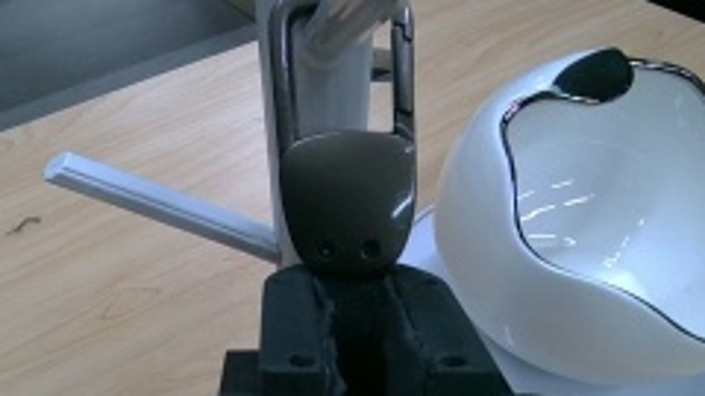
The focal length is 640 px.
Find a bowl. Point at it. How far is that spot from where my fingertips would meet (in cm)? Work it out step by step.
Where the fingertips would meet: pixel (343, 318), depth ≈ 11.2 cm
Bowl: pixel (621, 200), depth ≈ 29.0 cm
Ahead = object depth - fingertip depth = 29.0 - 11.2 = 17.8 cm
Right of the fingertips ≈ 14.5 cm
Down from the fingertips ≈ -4.3 cm
Straight-line distance = √(ahead² + right² + down²) = √(17.8² + 14.5² + (-4.3)²) = 23.4 cm
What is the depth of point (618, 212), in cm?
29.1
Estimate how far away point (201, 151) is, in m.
0.396
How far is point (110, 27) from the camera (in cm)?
173.0
